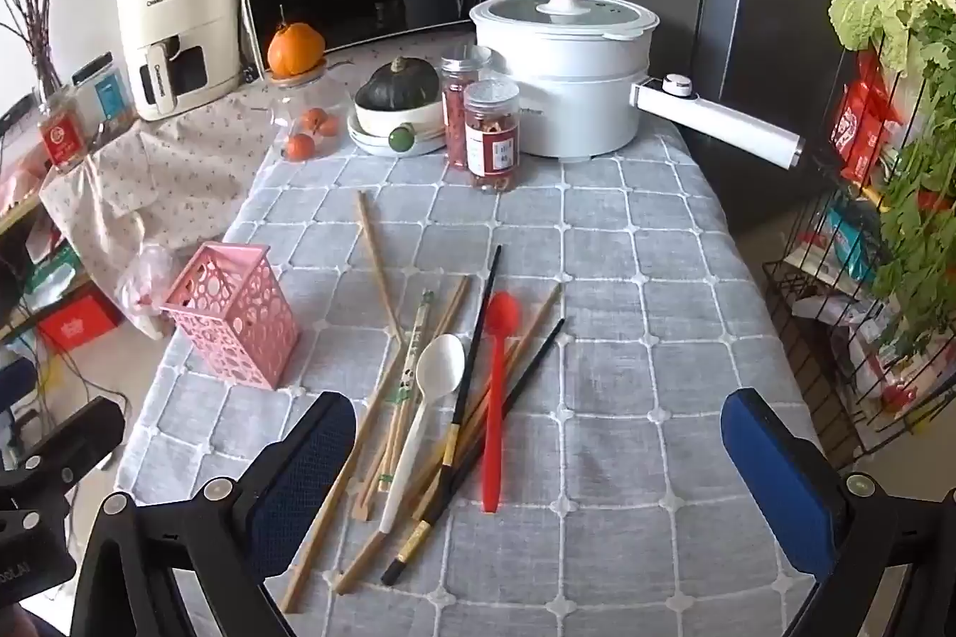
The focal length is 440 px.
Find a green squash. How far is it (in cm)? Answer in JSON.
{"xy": [405, 84], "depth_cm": 49.7}
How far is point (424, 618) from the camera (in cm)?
19.1
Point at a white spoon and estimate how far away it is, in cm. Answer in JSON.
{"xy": [441, 360], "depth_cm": 32.4}
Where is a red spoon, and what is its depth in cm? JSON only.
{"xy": [500, 325], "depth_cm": 35.4}
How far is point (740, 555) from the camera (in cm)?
21.5
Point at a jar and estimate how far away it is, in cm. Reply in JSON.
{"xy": [488, 100], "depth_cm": 40.9}
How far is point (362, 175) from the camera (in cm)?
50.8
